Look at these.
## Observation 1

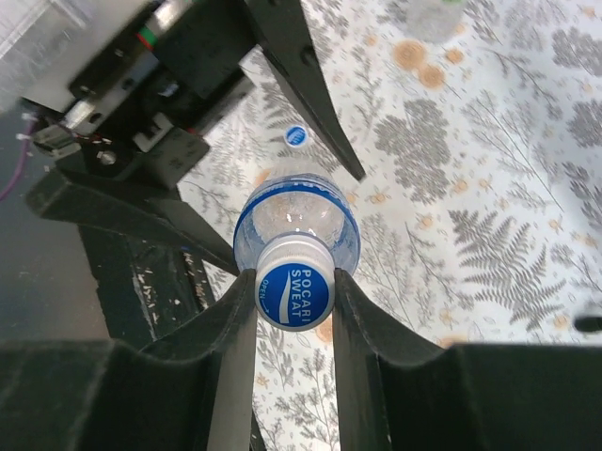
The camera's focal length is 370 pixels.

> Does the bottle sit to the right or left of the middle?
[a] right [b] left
a
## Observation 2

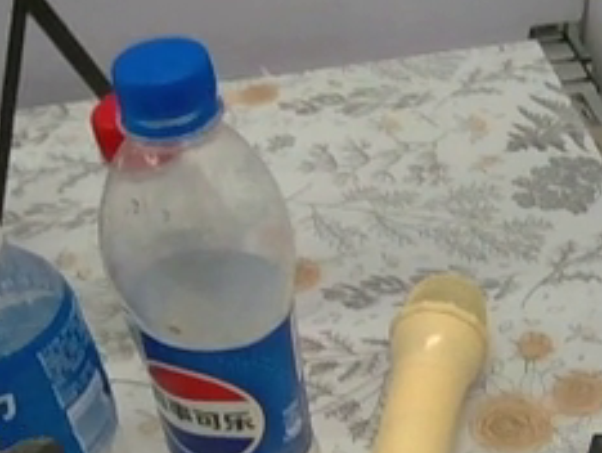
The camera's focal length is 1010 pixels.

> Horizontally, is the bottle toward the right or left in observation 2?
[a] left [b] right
a
